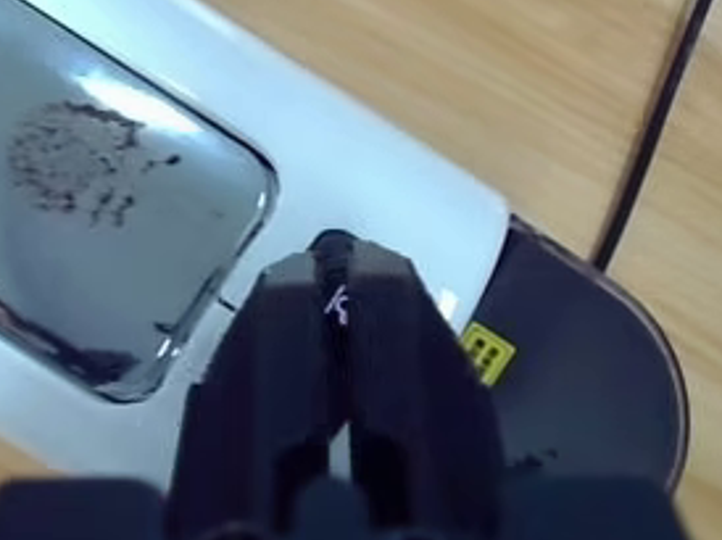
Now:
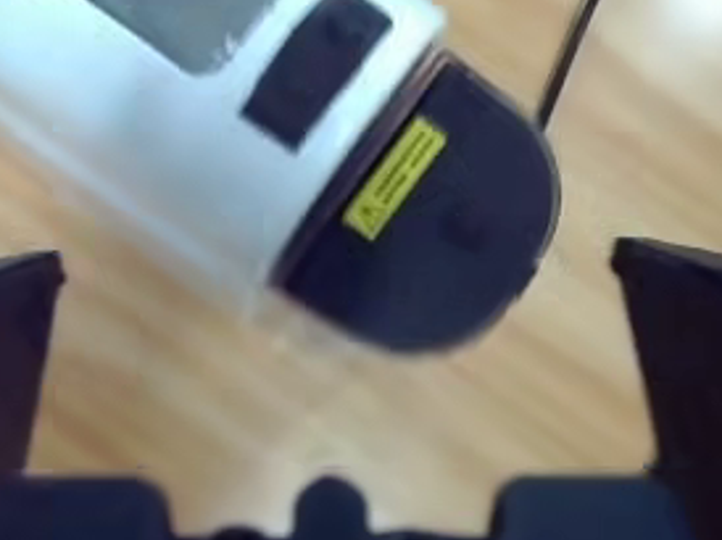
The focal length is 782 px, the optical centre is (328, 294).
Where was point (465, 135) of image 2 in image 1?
[542, 340]
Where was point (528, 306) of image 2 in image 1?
hidden
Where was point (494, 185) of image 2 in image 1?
[589, 415]
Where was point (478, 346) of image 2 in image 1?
hidden
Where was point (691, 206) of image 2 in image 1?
out of view
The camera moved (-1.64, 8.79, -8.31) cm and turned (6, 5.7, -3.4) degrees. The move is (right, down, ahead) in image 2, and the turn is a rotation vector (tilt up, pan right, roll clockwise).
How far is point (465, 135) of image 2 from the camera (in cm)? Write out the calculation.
Match in image 1: (542, 340)
Lens distortion: small
Corrected for the turn = (542, 340) rotated by (-6, -5.7, 3.4) degrees = (457, 431)
Shift in y = 431 - 135 = 296 px
Pixels from centre = 431 - 294 = 137 px
Depth = (focal length × move down - pixels from centre × move ahead) / shift = (782 × 8.79 - 137 × (-8.31)) / 296 = (6873.78 - (-1138.47)) / 296 = 8012.25 / 296 = 27.1 cm
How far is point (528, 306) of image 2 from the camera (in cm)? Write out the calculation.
Match in image 1: hidden, so can't triangulate
Depth by eye ≈ 44.0 cm
